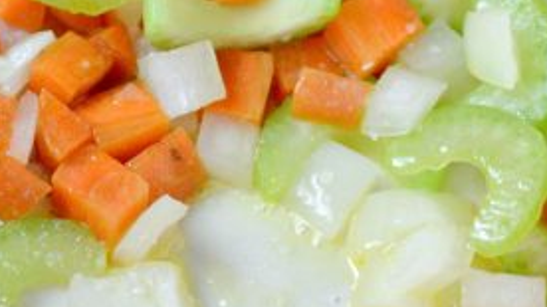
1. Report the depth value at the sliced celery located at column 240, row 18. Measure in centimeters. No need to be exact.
36 centimetres.
